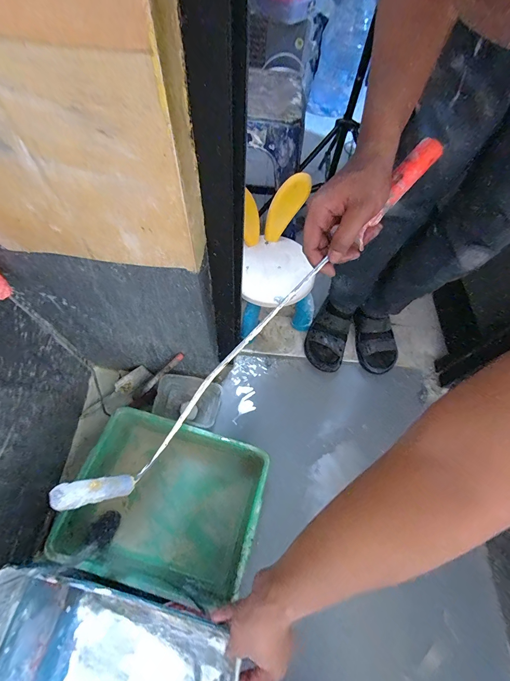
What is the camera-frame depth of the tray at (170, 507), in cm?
68.3
